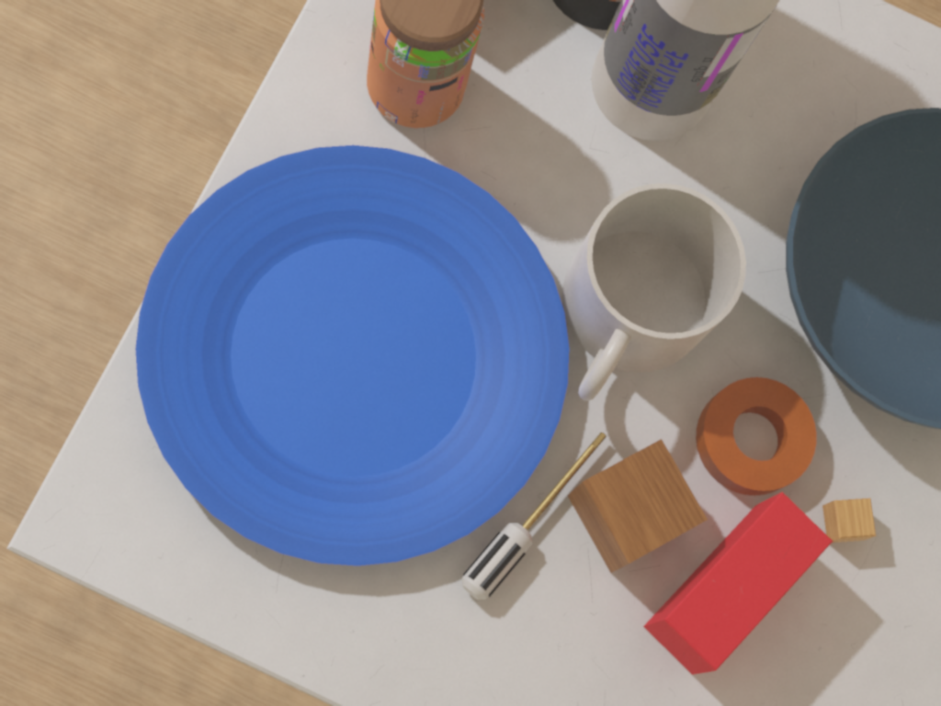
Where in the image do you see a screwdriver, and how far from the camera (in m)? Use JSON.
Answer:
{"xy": [514, 540], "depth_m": 0.872}

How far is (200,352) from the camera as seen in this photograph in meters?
0.887

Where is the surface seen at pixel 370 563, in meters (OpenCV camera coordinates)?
(-0.055, 0.116, 0.858)

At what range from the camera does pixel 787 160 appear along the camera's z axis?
96.5 cm

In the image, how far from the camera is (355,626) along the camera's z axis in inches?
34.21

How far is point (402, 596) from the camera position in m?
0.876

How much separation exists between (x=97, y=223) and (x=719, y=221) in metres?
1.111

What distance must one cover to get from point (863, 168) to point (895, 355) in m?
0.114

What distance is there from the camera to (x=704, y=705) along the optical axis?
88.0cm

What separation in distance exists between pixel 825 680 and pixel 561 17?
0.428 metres

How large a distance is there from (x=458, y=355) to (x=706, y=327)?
149 mm

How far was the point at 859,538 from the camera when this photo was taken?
896 millimetres

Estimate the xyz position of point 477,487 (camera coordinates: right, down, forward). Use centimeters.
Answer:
(0.4, 7.6, 88.0)

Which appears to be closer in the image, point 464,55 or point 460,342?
point 464,55

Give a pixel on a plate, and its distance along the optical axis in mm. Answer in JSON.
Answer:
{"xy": [352, 355], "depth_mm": 901}

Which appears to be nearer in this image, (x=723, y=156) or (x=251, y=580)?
(x=251, y=580)

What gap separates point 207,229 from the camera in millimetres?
896

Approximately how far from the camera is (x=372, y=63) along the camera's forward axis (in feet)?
2.939
